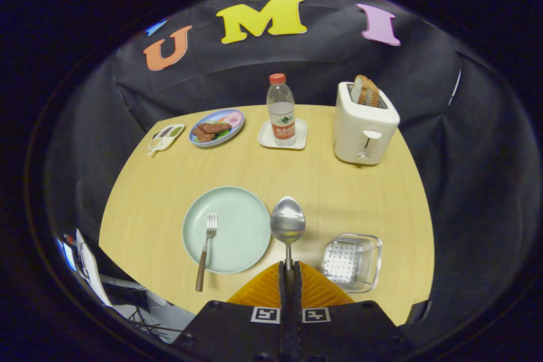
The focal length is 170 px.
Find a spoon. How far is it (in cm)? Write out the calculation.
Location: (288, 222)
Endpoints: (272, 233), (303, 233)
Size in pixels = 303 - 272 = 31 px
True size ≈ 3.0 cm
Depth = focal length · true size / size in pixels = 170 · 3.0 / 31 = 16.5 cm
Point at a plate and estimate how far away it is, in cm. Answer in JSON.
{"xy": [237, 207], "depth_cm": 35.1}
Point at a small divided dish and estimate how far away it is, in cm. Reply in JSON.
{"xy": [165, 136], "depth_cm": 49.7}
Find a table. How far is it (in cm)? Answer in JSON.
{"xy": [320, 181], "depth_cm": 38.8}
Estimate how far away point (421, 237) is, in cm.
29.7
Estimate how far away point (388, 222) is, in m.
0.326
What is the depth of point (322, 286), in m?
0.096
